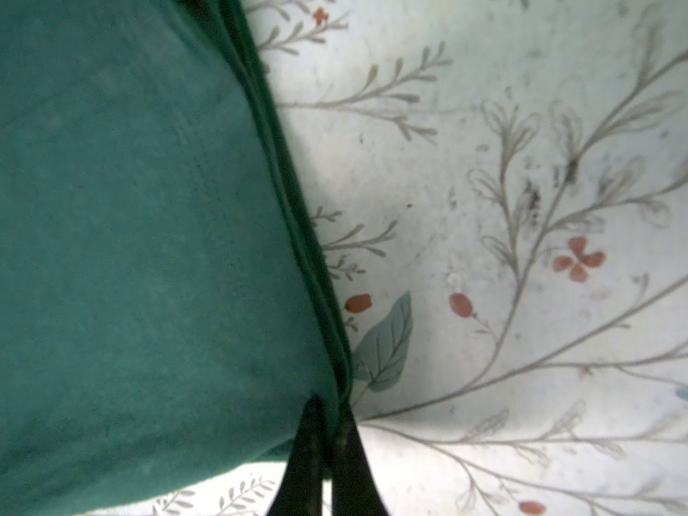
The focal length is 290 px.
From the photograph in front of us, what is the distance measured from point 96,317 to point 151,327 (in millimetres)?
19

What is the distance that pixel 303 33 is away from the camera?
0.077m

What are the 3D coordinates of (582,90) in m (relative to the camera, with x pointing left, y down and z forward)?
(-0.060, -0.040, 0.076)

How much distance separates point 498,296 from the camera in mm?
88

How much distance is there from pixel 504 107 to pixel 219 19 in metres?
0.079

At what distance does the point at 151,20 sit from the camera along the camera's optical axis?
7.3 centimetres

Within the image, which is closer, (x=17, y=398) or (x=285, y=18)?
(x=285, y=18)

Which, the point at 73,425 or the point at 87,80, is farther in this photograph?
the point at 73,425

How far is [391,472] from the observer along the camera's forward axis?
4.10 inches

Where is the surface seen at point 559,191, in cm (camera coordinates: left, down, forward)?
(-5.8, -1.7, 8.1)

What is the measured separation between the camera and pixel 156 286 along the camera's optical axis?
87mm

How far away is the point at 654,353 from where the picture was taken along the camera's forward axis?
0.288ft

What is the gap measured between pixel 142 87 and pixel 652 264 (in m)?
0.145

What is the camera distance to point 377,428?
10.1cm

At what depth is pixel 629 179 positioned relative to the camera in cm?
7.9

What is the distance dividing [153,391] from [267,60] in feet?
0.345
